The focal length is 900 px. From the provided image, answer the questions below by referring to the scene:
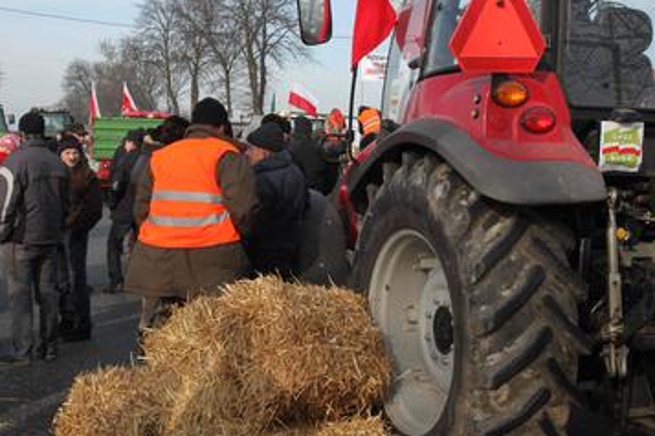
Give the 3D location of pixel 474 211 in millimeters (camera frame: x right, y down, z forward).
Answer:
(565, -24, 3477)

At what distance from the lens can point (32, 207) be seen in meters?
6.76

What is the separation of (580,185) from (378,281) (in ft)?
4.07

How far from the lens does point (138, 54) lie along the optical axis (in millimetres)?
50098

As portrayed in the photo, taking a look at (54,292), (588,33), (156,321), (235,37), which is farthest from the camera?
(235,37)

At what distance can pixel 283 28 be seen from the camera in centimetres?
4432

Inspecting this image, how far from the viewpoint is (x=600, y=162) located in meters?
3.46

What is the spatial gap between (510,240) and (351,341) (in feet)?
2.96

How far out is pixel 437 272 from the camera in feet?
13.3

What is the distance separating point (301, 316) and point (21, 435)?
2.27 meters

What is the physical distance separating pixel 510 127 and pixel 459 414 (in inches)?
44.1

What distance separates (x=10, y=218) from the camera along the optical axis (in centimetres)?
671

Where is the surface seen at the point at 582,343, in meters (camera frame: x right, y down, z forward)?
(0.94, 0.47, 3.32)

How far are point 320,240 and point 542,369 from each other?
3.40 m

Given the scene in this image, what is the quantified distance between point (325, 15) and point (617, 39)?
1768 millimetres

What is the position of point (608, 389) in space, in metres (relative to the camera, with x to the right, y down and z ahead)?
(1.16, 0.71, 3.70)

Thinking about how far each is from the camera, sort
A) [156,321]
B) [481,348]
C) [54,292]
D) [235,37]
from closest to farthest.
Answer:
[481,348] → [156,321] → [54,292] → [235,37]

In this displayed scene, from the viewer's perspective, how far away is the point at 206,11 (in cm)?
4687

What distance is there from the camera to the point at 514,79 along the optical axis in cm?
353

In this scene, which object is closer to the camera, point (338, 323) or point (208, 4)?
point (338, 323)

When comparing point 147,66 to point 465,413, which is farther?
point 147,66

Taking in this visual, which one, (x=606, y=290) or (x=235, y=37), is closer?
(x=606, y=290)

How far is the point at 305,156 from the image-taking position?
404 inches
